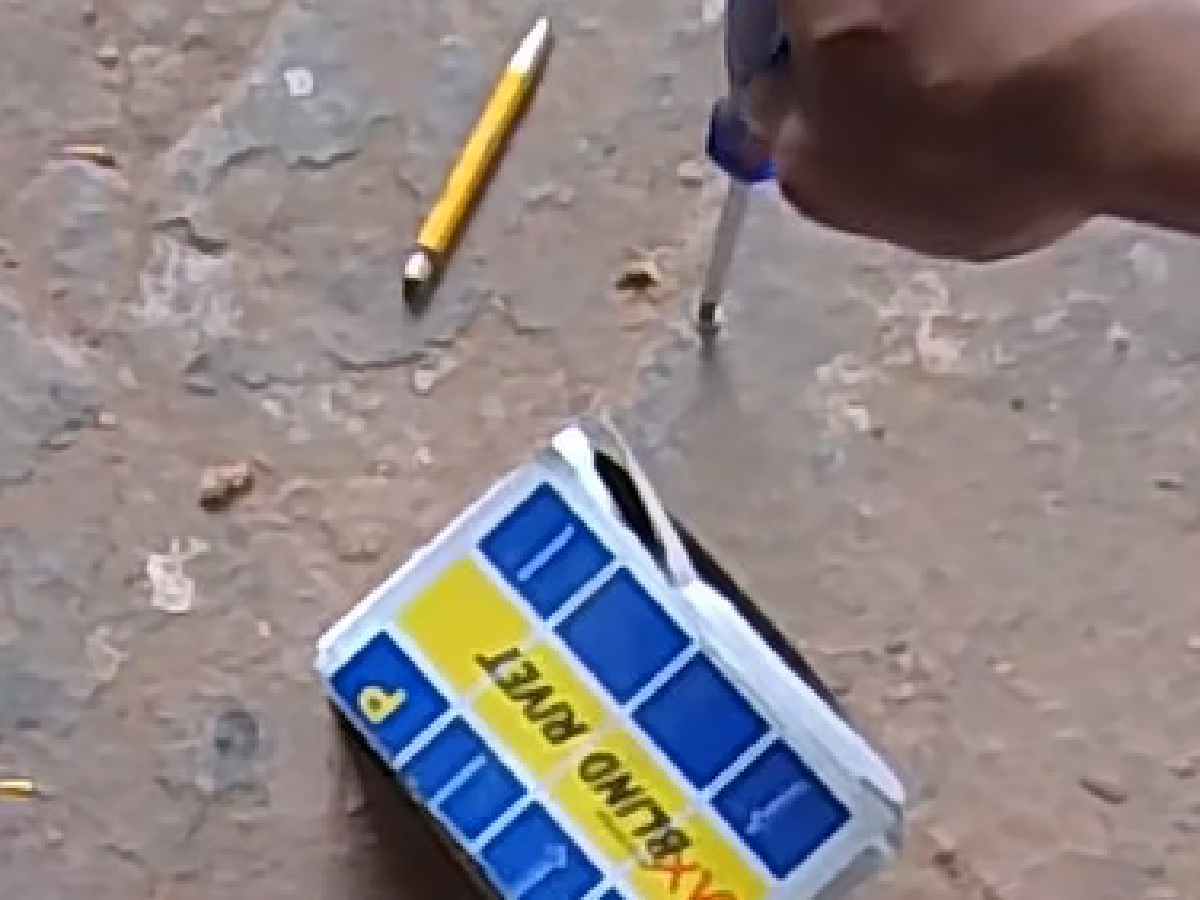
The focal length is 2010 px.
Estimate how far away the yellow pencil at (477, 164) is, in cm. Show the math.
Edge pixels: (551, 20), (404, 300)
Real size parallel to the image plane ≈ 9.1 cm
Size in the image = sqrt((551 - 404)^2 + (300 - 20)^2) = 316 px
Distance = focal length * real size / size in the image = 2010 * 9.1 / 316 = 57.9 cm
